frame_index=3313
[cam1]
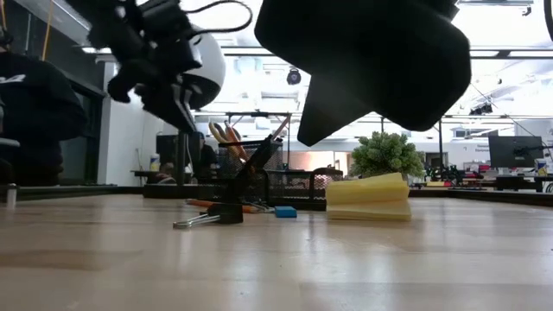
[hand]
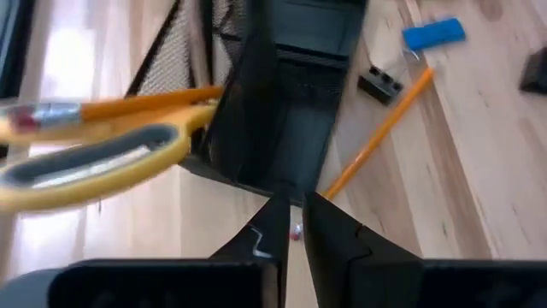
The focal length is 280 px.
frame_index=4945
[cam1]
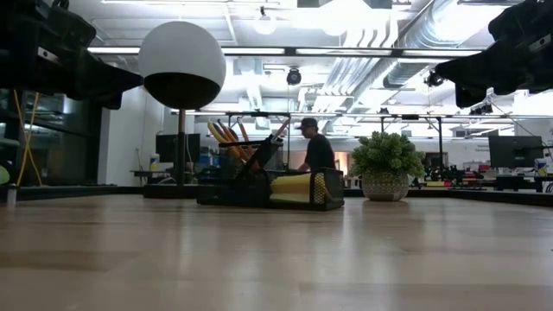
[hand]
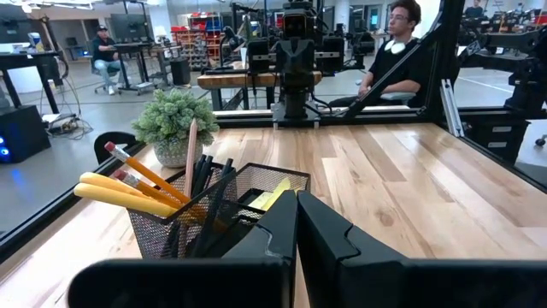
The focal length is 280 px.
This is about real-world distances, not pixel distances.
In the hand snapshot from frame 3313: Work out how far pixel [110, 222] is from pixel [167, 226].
Roughly 5.4cm in a straight line.
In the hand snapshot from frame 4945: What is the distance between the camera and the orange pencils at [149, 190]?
Approximately 22.9cm.
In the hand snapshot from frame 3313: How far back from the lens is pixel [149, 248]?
22.7cm or so.
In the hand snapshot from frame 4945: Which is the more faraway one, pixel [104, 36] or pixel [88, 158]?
Pixel [104, 36] is the farther one.
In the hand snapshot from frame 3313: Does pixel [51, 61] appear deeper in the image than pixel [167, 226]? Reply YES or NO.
YES
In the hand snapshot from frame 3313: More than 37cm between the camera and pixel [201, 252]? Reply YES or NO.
NO
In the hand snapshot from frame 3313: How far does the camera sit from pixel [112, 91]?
The camera is 27.9cm from pixel [112, 91].
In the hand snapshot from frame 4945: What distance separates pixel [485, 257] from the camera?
30.6cm, roughly.
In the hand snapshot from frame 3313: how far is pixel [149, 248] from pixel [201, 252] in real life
They're about 4.5cm apart.
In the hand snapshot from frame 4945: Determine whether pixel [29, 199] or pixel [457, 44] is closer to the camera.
That would be pixel [457, 44].
